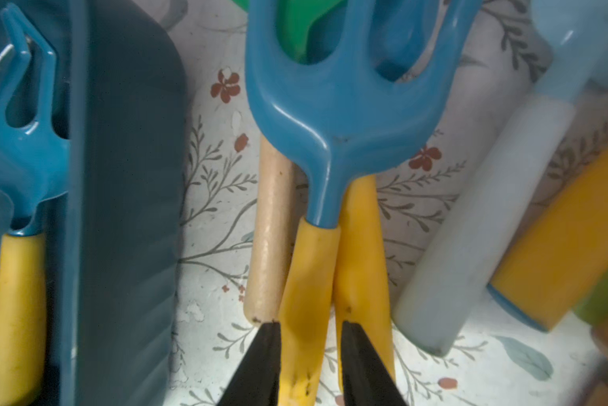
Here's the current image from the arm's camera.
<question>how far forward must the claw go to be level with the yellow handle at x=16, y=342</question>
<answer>32 mm</answer>
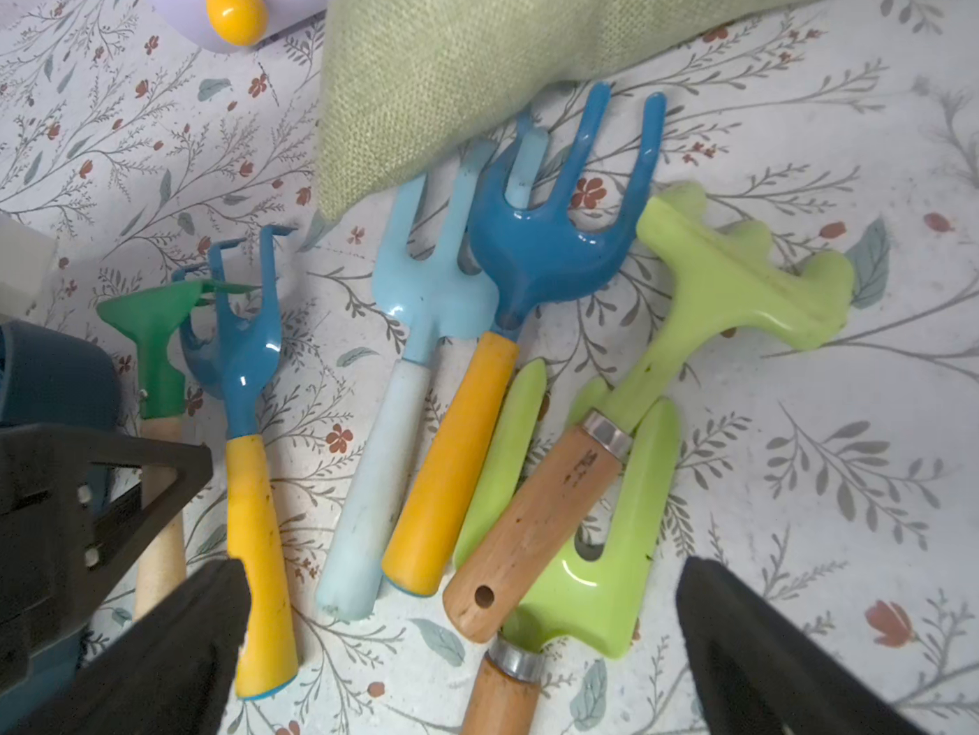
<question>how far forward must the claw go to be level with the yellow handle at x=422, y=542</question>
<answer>68 mm</answer>
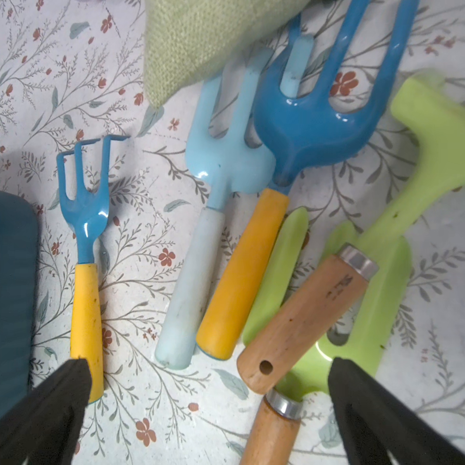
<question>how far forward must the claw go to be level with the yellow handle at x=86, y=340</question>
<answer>85 mm</answer>
